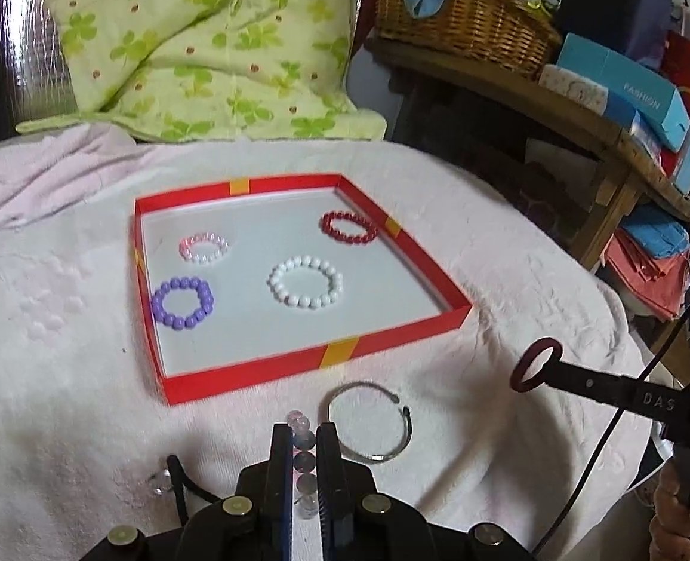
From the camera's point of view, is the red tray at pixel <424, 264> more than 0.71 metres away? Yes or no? No
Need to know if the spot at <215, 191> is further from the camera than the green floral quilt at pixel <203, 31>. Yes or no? No
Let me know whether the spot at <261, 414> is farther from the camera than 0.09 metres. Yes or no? Yes
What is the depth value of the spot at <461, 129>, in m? ~1.095 metres
